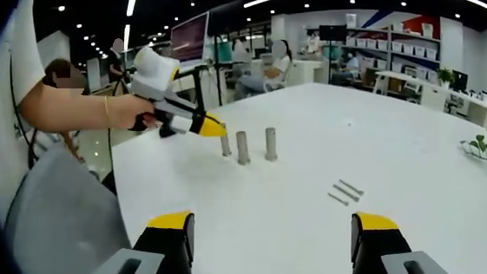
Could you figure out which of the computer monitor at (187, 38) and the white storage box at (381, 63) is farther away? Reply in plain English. The more distant is the white storage box.
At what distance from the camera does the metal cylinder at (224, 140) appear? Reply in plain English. Maybe 0.384 m.
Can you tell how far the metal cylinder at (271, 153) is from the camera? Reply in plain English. Around 0.365 m.
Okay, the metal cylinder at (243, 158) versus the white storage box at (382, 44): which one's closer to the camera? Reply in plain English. The metal cylinder, I think.
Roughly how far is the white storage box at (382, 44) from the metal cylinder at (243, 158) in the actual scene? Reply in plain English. Just about 5.423 m.
